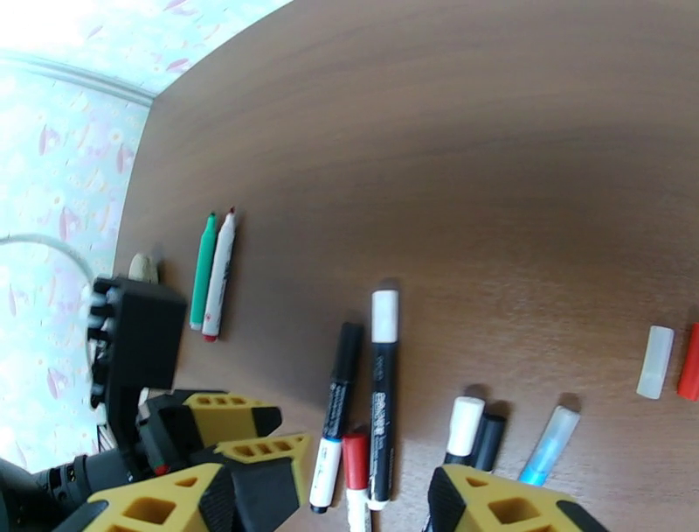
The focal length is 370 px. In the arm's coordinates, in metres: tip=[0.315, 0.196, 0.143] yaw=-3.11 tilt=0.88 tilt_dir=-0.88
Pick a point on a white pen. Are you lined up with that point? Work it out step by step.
White pen: pixel (219, 262)
Where the gripper would land, going straight down: (475, 413)
Offset right in the picture ≈ -0.231 m
Offset up in the picture ≈ 0.123 m
Picture right, in the arm's axes = (cos(yaw), sin(yaw)) = (cos(-3.11), sin(-3.11)) = (-1.000, -0.032)
Picture up, in the arm's axes = (-sin(yaw), cos(yaw)) = (0.032, -1.000)
Move = offset right × picture right + offset up × picture up = -0.231 × (-1.000, -0.032) + 0.123 × (0.032, -1.000) = (0.235, -0.116) m
New position = tip + move = (0.315, 0.196) + (0.235, -0.116) = (0.550, 0.080) m
Length of the move = √(0.235² + (-0.116)²) = 0.262 m
Lined up (within 0.02 m)? 0.262 ≥ 0.02, so no
